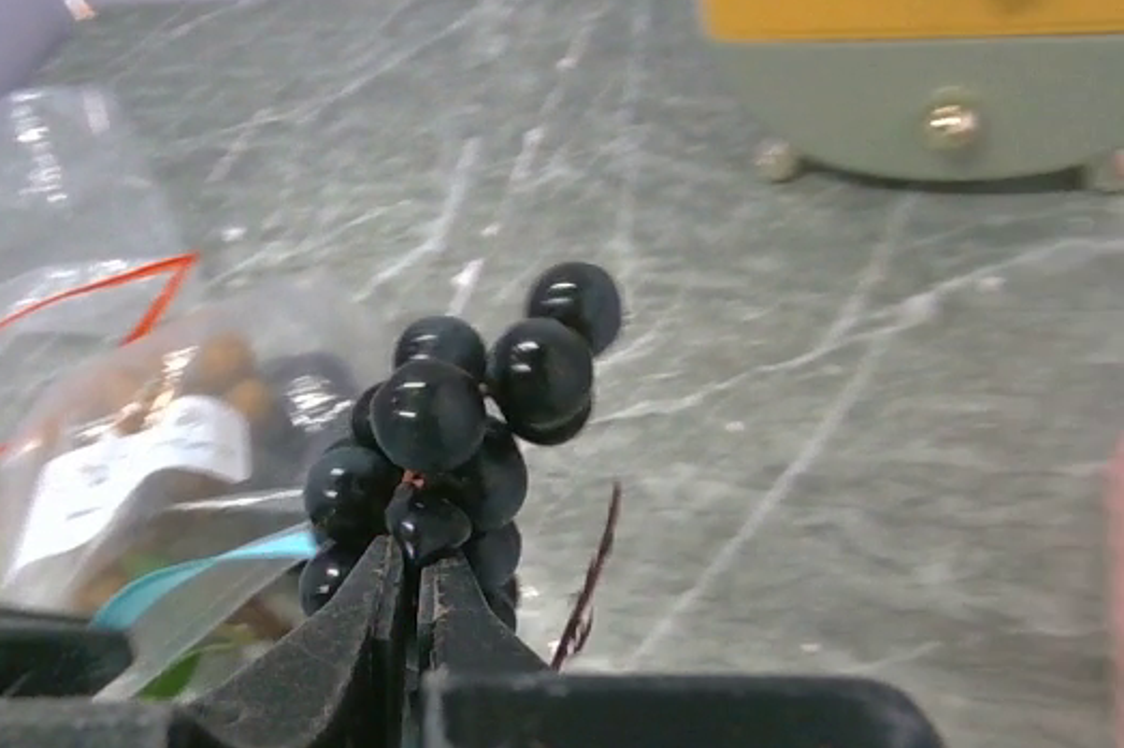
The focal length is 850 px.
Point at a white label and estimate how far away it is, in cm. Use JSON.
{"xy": [200, 433], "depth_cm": 31.6}
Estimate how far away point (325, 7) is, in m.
0.687
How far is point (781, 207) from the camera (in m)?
0.453
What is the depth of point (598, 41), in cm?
57.0
